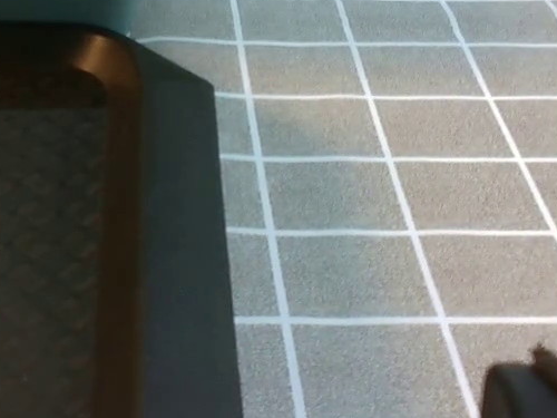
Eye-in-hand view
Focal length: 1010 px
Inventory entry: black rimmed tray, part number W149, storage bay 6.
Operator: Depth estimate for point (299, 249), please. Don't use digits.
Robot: thirty-three centimetres
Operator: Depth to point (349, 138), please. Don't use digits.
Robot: thirty-eight centimetres
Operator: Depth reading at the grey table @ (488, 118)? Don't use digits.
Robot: thirty-nine centimetres
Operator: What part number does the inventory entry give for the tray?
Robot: W149
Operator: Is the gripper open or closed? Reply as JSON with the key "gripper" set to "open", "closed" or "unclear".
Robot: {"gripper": "unclear"}
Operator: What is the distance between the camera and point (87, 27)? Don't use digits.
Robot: thirty-nine centimetres
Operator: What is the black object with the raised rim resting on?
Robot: the grey gridded surface
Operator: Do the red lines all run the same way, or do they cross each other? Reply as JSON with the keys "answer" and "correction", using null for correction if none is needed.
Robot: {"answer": "they cross each other", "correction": "the lines are white, not red"}
